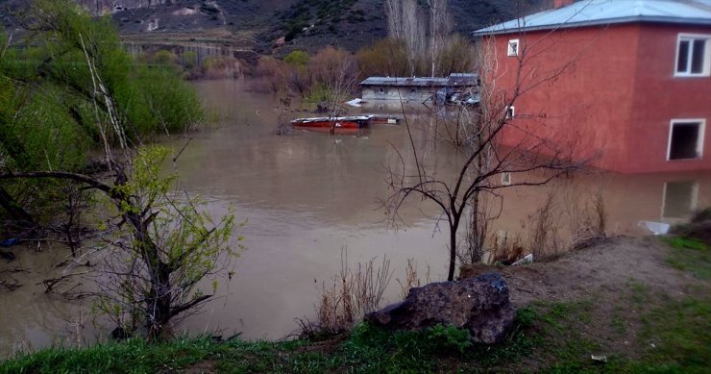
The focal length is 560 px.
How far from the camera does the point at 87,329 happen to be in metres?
7.29

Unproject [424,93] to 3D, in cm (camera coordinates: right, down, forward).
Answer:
(387, -525, 3153)

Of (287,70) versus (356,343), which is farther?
(287,70)

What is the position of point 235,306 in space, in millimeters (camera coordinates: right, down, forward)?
(-1703, 1696, 7973)

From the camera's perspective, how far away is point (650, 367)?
14.3 ft

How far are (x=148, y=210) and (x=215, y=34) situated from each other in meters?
59.9

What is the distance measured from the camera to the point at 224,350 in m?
4.64

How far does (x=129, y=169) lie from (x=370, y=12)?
52.6 metres

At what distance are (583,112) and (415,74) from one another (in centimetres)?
2282

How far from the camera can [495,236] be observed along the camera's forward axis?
910cm

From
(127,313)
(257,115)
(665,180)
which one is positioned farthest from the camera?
(257,115)

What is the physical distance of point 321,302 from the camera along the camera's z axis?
768 centimetres

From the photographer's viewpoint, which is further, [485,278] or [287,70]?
[287,70]

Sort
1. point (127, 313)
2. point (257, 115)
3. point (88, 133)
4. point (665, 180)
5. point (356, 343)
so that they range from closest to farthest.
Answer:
1. point (356, 343)
2. point (127, 313)
3. point (665, 180)
4. point (88, 133)
5. point (257, 115)

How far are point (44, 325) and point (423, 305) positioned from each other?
549cm

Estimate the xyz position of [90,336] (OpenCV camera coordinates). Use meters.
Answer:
(-3.37, 1.89, 7.12)

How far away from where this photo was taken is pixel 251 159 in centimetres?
1898

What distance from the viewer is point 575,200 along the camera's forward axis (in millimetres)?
9977

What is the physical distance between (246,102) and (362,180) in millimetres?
22216

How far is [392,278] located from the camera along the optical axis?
8.66m

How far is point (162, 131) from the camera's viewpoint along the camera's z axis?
22641mm

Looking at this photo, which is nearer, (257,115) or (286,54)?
(257,115)

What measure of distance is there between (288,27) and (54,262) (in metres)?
55.2
